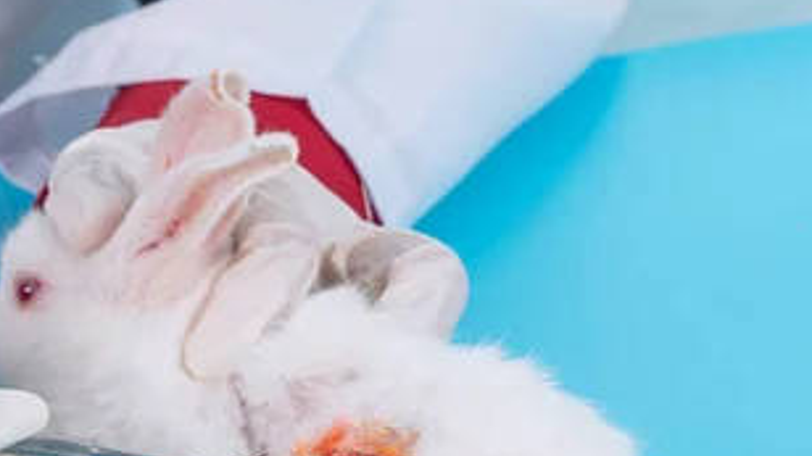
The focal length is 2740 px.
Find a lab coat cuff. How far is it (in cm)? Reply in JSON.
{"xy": [177, 64], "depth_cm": 81.9}
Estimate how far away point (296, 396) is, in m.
0.646
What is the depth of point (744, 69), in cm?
95.1
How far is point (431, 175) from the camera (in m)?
0.841
